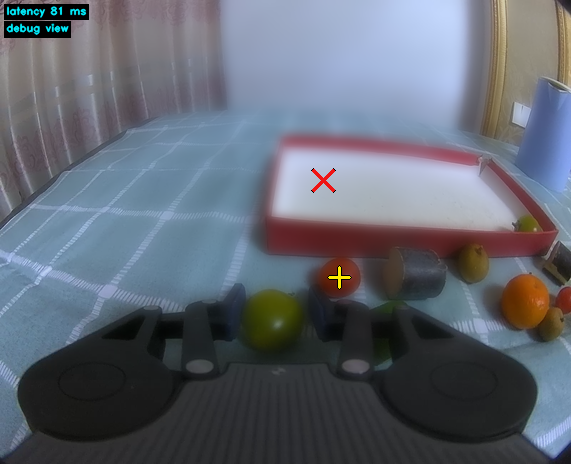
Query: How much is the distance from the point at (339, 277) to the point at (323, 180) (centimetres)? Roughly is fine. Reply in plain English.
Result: A string stretched from the point at (339, 277) to the point at (323, 180) would measure 16 centimetres.
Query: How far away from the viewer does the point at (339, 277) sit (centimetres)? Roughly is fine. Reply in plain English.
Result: Looking through the camera, the point at (339, 277) is about 16 centimetres away.
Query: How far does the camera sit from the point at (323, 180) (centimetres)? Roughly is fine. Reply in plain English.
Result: The point at (323, 180) appears at a camera distance of 29 centimetres.
